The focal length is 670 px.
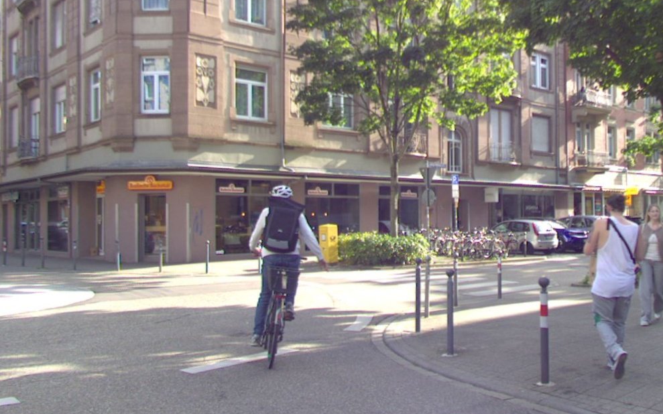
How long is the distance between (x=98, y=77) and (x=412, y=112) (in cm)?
1242

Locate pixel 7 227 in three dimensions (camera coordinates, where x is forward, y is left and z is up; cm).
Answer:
(3598, 1637, -100)

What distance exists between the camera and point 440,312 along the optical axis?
10.9 meters

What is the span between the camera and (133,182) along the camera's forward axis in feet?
77.9

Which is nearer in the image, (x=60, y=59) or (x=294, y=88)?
(x=294, y=88)

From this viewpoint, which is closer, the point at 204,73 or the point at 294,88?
the point at 204,73

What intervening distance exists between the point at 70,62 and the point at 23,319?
20094mm

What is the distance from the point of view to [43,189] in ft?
100

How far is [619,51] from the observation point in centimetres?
1561

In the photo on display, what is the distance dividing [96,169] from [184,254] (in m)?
3.93

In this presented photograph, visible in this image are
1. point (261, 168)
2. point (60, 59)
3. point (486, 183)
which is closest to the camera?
point (261, 168)

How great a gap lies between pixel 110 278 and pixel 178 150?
6279 millimetres

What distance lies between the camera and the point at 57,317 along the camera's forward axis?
1042 centimetres

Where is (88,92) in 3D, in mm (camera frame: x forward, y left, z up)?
(26885, 9293, 4320)

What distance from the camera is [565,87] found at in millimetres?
37960

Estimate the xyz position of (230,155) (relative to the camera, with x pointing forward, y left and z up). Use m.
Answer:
(24.76, 3.60, 1.81)

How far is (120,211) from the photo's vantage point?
78.3ft

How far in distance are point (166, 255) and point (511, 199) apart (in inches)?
951

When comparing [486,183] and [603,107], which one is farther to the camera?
[603,107]

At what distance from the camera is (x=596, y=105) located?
126ft

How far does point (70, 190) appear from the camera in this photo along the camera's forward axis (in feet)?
90.6

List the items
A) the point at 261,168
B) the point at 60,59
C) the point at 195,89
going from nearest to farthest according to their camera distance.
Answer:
the point at 195,89, the point at 261,168, the point at 60,59

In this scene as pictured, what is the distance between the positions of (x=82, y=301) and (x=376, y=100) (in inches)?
544
